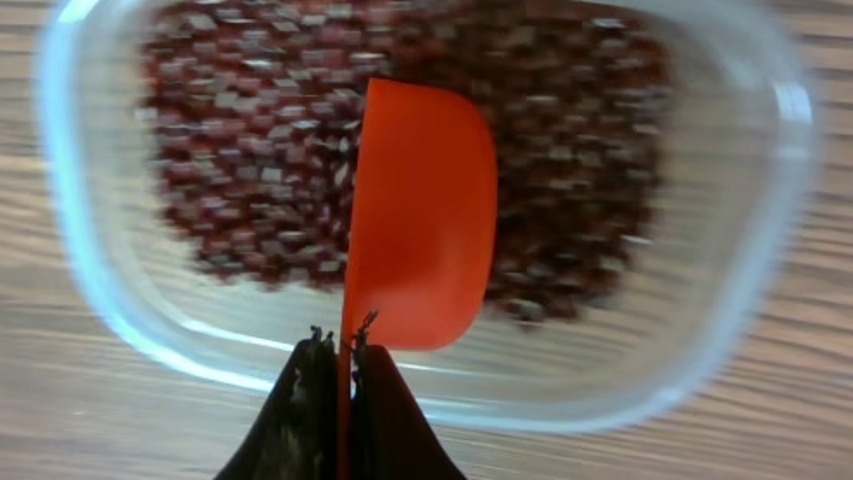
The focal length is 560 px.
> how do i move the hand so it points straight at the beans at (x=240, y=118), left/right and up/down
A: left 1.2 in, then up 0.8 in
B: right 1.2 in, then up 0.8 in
A
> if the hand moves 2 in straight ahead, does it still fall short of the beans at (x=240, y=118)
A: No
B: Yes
B
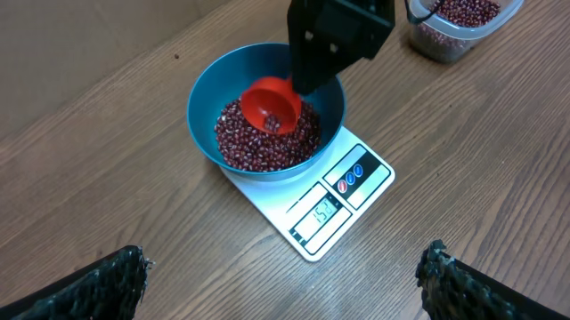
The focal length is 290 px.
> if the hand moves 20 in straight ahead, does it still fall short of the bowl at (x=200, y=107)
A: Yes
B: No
B
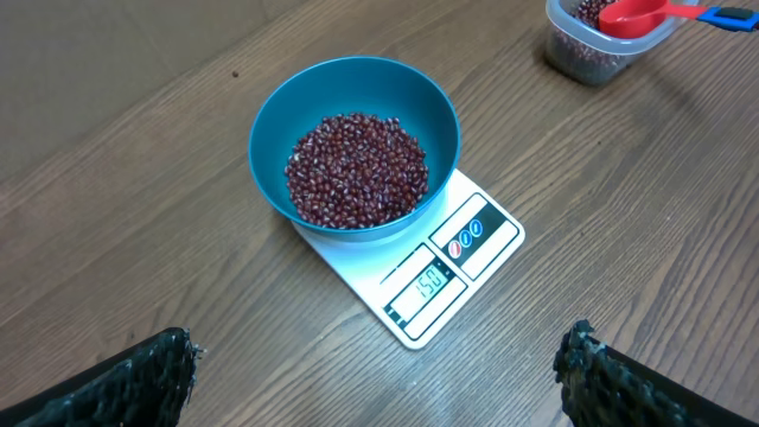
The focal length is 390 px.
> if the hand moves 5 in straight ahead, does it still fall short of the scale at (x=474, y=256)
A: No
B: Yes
B
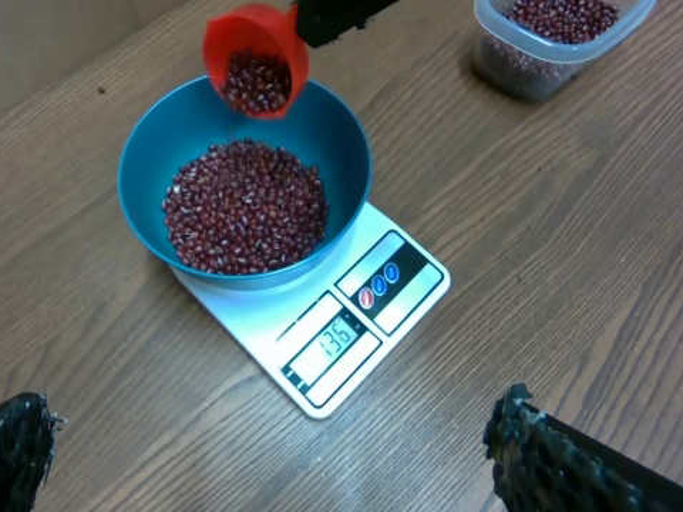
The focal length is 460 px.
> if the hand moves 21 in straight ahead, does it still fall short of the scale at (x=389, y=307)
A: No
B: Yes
A
